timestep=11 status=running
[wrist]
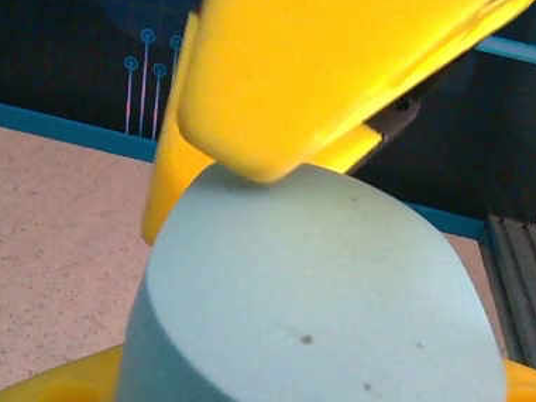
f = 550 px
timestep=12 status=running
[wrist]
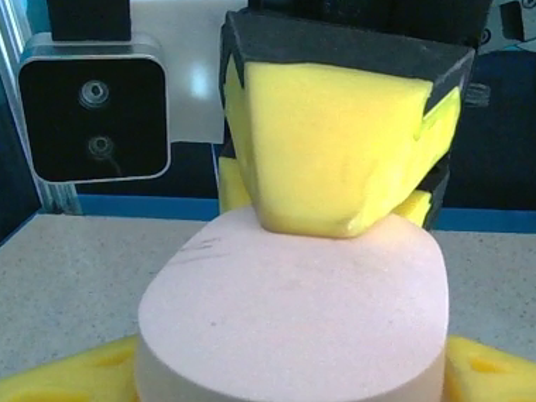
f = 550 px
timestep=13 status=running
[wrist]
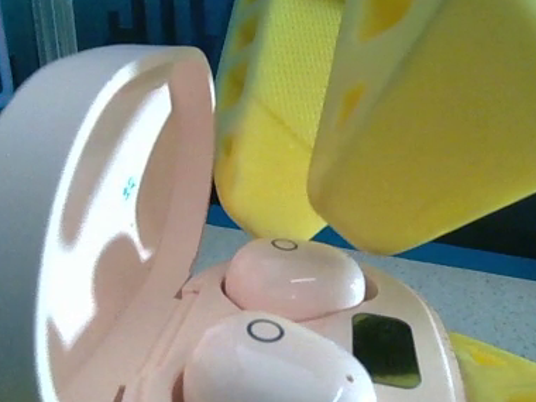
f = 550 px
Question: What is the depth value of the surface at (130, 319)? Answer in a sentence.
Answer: It's about 7.7cm away.

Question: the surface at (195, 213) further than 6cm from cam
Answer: Yes.

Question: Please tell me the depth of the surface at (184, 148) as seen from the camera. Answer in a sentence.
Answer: That's 9.1cm.

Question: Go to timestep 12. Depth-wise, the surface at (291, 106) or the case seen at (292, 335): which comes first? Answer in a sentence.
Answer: Pretty sure it's the case seen at (292, 335).

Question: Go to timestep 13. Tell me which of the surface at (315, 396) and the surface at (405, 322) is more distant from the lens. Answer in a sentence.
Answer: The surface at (405, 322) is the farther one.

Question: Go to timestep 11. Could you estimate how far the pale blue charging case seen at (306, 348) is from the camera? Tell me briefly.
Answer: Maybe 4.9cm.

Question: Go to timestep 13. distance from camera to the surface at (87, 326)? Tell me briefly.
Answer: Around 6.9cm.

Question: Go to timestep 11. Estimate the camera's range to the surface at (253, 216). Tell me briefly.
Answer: Roughly 6.5cm from the viewpoint.

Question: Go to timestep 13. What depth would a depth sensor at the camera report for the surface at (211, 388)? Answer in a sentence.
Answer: It's roughly 5.7cm from the lens.

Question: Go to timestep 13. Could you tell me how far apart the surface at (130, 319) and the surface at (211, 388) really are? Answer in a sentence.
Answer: I'd say 2.5cm.

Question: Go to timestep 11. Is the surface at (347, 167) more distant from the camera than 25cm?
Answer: No.

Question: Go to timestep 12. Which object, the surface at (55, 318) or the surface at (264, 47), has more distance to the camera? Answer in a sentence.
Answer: I think the surface at (55, 318).

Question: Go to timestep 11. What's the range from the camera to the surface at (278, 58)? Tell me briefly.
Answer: Roughly 6.1cm.

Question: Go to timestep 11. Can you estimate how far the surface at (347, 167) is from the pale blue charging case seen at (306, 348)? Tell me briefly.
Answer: Approximately 8.5cm.

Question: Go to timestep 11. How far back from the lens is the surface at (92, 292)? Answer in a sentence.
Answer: I'd estimate 46.2cm.

